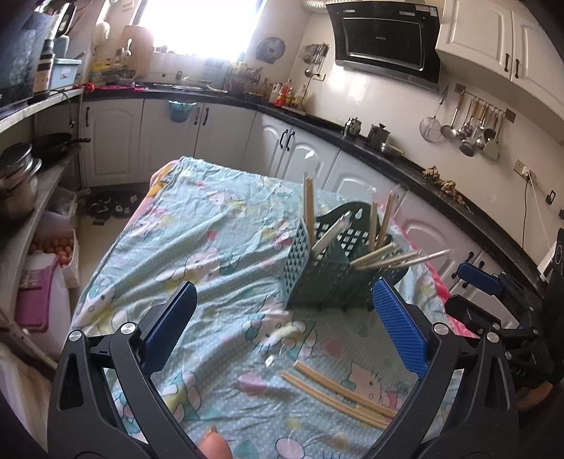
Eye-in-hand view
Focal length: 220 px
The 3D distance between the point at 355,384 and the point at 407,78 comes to one hundred fifty-seven centimetres.
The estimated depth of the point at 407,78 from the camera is ninety-nine centimetres.
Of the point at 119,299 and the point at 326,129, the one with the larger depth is the point at 326,129.
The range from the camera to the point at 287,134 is one hundred twenty-six centimetres.
